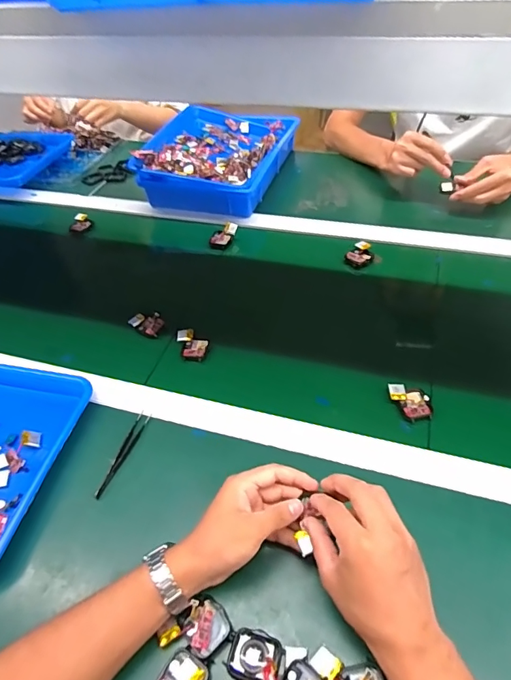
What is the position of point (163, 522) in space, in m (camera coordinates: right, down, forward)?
(-0.102, 0.203, 0.499)

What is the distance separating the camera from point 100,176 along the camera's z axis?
0.996 meters

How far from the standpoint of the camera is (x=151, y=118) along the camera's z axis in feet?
3.688

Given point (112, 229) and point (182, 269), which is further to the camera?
point (182, 269)

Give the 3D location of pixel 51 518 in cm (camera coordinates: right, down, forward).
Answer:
(-22.2, 19.4, 48.7)

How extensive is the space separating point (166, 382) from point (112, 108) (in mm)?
759

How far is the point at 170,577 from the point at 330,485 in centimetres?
15.9

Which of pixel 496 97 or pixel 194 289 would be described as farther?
pixel 194 289

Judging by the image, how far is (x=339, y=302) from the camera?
1265 mm

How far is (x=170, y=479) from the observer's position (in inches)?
20.62

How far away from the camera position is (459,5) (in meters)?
0.228

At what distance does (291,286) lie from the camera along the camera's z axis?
1.299 m

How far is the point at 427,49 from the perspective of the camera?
24.4 centimetres

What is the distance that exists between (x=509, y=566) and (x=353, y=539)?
0.663 feet

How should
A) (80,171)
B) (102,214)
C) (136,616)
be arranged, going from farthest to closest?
1. (80,171)
2. (102,214)
3. (136,616)

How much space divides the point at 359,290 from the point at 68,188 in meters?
0.757

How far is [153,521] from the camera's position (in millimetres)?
499

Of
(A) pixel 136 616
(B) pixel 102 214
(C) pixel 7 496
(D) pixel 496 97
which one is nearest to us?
(D) pixel 496 97

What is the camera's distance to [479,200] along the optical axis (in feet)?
2.535

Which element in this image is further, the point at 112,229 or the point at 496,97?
the point at 112,229

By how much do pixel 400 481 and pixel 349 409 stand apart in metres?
0.108

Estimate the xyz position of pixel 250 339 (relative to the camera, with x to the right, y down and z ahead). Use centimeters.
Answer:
(-1.5, -0.3, 136.0)

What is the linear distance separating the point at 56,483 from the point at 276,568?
0.855ft
